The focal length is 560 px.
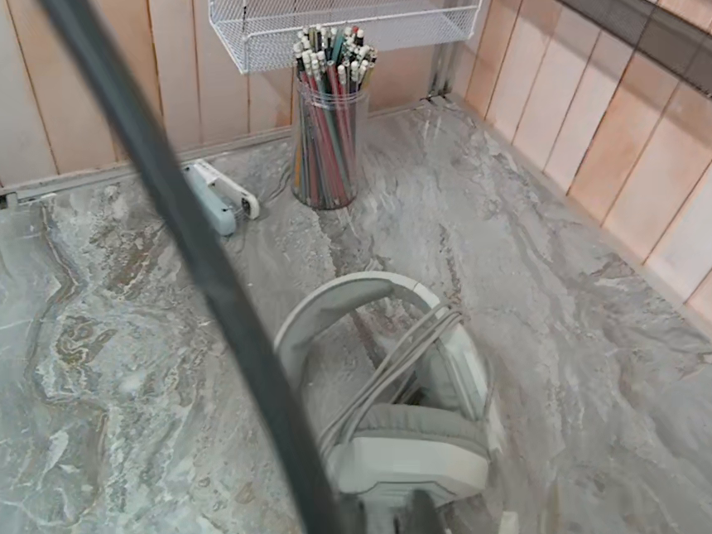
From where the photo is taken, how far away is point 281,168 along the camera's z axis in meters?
0.713

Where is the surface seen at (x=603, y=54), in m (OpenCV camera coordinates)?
(0.309, -0.251, 0.659)

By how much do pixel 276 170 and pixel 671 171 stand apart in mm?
479

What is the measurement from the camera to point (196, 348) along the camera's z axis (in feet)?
1.748

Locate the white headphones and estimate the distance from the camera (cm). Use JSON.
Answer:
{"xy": [400, 406], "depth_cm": 39.8}

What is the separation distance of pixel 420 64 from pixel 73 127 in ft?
1.648

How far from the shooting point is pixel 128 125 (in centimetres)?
6.0

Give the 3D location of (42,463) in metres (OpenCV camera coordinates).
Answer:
(-0.240, 0.138, 0.457)

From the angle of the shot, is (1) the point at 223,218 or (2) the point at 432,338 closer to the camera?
(2) the point at 432,338

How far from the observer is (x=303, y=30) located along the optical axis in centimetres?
57.4

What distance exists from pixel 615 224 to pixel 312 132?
41.3 centimetres

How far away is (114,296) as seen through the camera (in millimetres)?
562

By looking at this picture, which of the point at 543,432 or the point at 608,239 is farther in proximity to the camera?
the point at 608,239

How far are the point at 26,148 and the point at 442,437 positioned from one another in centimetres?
60.1

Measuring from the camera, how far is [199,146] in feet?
2.623

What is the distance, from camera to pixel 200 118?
0.773m

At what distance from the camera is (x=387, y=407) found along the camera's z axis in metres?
0.402

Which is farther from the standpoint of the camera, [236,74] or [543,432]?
[236,74]
